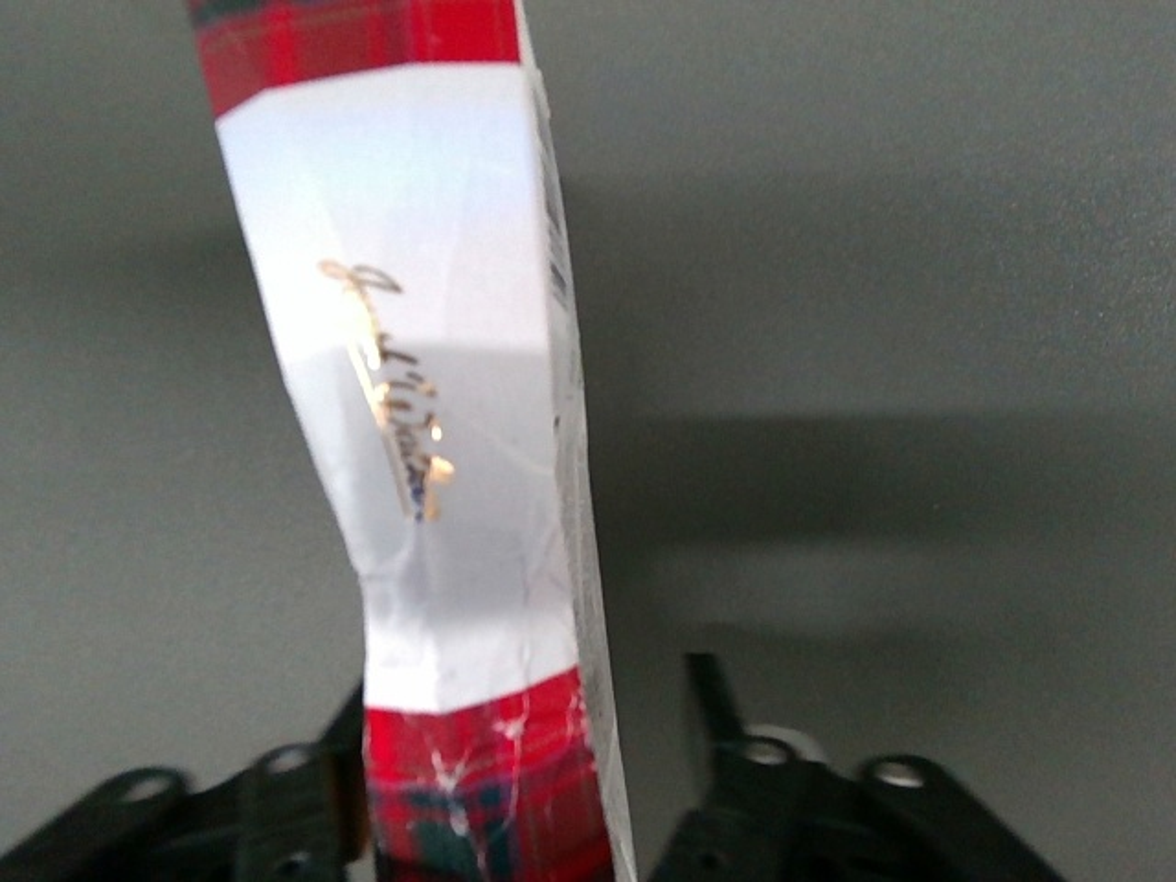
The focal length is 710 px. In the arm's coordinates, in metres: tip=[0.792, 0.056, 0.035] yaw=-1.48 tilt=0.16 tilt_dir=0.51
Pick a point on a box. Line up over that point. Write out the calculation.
Box: at (423, 405)
Going straight down, the gripper lands at: (540, 678)
Offset right in the picture ≈ -0.003 m
Offset up in the picture ≈ 0.059 m
Picture right, in the arm's axes = (cos(yaw), sin(yaw)) = (cos(-1.48), sin(-1.48)) = (0.091, -0.996)
Picture up, in the arm's axes = (-sin(yaw), cos(yaw)) = (0.996, 0.091)
Move = offset right * picture right + offset up * picture up = -0.003 * (0.091, -0.996) + 0.059 * (0.996, 0.091) = (0.058, 0.008) m
Goal = tip + move = (0.792, 0.056) + (0.058, 0.008) = (0.850, 0.064) m
Length of the move = sqrt(0.058^2 + 0.008^2) = 0.059 m
Lined up before moving (within 0.02 m)? 0.059 >= 0.02, so no
